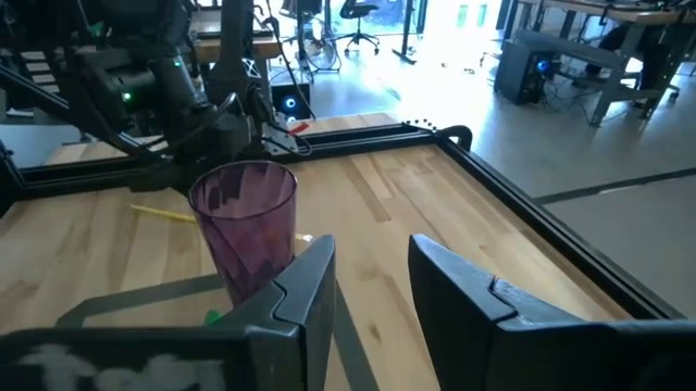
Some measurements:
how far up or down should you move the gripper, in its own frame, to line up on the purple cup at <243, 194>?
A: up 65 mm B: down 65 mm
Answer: B: down 65 mm
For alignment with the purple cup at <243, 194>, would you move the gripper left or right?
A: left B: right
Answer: A: left
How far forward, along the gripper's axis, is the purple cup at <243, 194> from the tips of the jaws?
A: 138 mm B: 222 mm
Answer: B: 222 mm
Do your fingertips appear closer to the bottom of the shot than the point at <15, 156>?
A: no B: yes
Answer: B: yes
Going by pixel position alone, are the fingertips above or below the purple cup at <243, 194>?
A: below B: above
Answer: A: below
